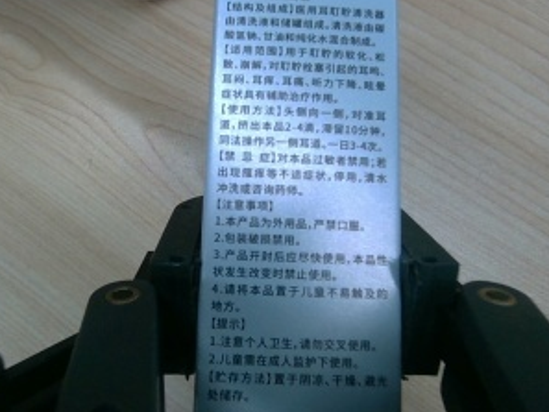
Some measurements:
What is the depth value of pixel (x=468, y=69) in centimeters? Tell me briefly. Depth: 17.0 cm.
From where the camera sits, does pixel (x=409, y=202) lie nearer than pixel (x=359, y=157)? no
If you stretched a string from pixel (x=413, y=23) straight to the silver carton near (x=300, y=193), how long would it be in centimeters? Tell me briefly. roughly 13.5 cm
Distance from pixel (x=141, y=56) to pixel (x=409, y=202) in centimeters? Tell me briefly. About 12.5 cm apart.
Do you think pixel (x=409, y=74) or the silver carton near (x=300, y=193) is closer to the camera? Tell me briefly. I'd say the silver carton near (x=300, y=193).
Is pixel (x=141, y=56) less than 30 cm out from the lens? yes
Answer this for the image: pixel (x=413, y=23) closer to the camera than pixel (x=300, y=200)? no
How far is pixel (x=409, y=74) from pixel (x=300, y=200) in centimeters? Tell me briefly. My estimate is 12.1 cm.
